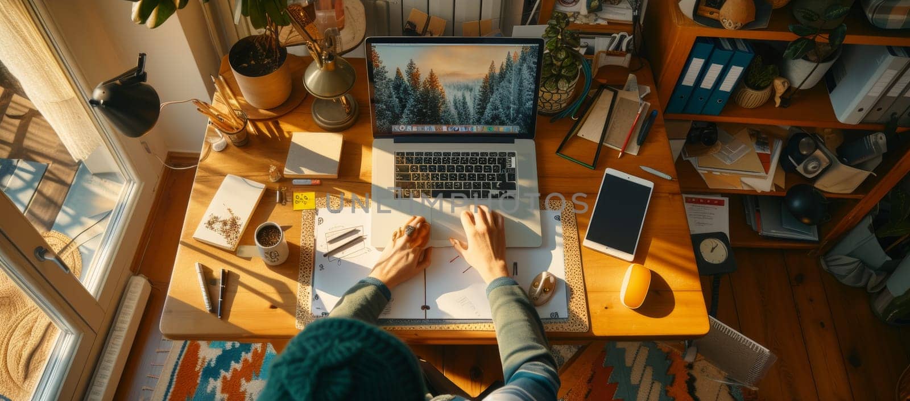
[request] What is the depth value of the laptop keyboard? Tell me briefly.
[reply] Close to 1.4 metres.
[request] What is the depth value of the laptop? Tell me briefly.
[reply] 1.4 metres.
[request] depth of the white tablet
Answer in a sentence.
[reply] The camera is 1.4 metres from the white tablet.
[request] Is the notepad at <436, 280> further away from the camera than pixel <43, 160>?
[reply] no
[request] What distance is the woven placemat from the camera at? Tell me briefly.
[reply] Looks like 1.2 metres.
